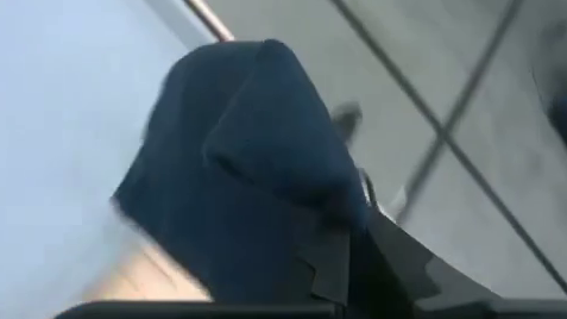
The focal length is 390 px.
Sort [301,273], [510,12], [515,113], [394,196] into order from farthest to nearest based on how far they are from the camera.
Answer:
[510,12] → [515,113] → [394,196] → [301,273]

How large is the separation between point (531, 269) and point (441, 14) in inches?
61.88

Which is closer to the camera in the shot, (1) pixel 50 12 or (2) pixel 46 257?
(2) pixel 46 257

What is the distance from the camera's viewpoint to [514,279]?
1893mm

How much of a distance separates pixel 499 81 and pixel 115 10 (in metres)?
2.633

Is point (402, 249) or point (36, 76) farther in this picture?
point (36, 76)

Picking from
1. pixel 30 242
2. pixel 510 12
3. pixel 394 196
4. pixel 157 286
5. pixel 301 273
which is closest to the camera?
pixel 301 273

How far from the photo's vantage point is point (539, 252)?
6.796ft

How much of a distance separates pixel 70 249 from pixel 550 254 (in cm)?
256.1

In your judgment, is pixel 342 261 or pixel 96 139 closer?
pixel 342 261

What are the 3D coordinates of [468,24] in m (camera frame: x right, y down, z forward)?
(1.230, -0.895, 2.461)

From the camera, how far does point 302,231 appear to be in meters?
0.106

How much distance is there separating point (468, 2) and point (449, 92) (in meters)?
0.898

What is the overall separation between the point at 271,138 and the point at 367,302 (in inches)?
1.86

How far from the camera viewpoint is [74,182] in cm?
30.7

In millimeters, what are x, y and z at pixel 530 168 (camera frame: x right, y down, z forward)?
(1555, 56, 2311)

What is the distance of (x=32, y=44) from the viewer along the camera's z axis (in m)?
0.324

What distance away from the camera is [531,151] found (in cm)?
238.4

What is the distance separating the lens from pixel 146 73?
36.3 centimetres

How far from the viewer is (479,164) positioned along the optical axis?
2.040 m

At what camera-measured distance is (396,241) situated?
0.081 metres

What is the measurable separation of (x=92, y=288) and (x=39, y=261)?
42mm

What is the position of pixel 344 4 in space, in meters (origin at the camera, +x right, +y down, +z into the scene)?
(0.299, -0.760, 1.869)
